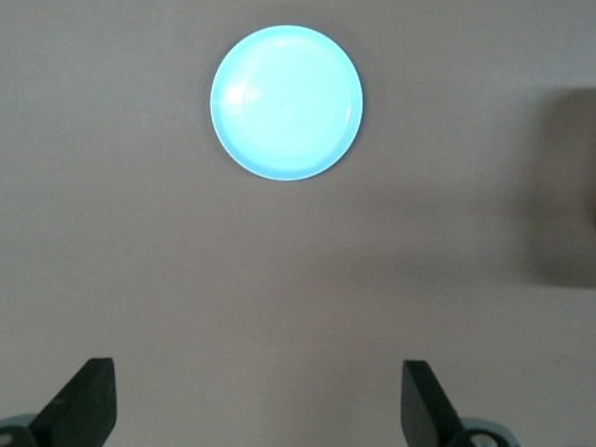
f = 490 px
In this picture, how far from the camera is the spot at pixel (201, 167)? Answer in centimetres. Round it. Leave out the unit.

62

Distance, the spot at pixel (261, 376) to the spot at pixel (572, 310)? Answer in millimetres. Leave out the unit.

428

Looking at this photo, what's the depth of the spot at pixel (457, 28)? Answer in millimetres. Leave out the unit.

590

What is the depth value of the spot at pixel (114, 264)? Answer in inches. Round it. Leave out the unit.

25

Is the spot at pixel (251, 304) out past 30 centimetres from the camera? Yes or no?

yes

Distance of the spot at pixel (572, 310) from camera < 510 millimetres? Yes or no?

no

